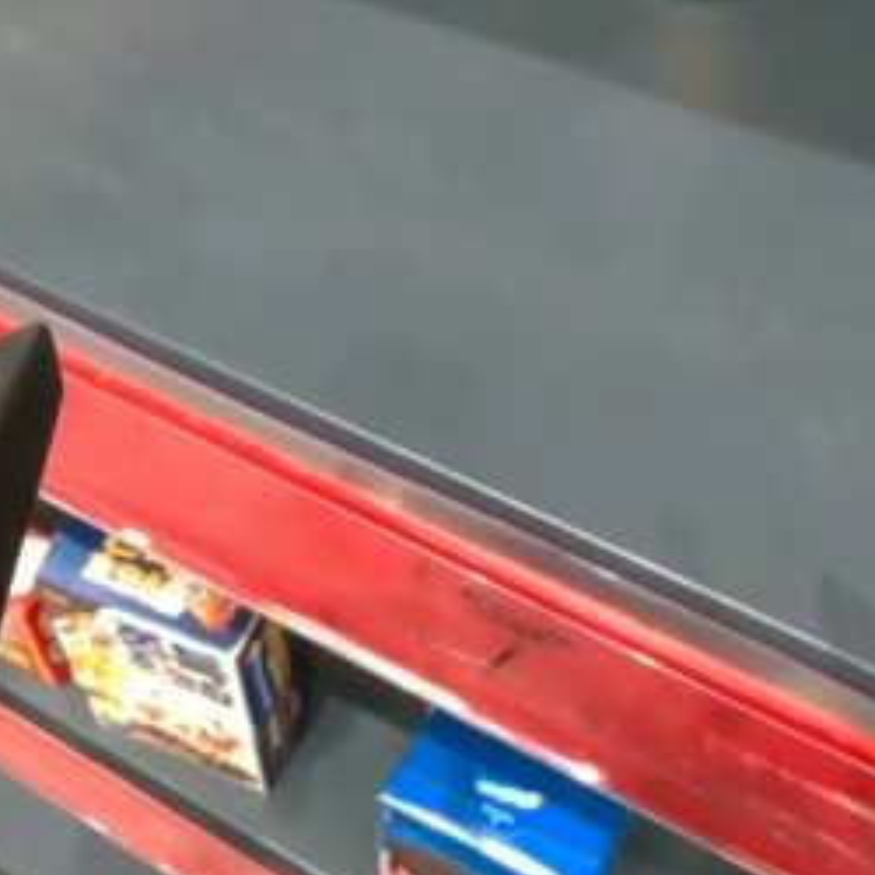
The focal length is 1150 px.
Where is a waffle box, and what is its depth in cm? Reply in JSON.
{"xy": [176, 659], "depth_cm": 51.4}
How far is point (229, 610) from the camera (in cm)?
49.6
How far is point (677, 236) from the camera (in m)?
0.30
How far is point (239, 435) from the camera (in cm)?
27.3
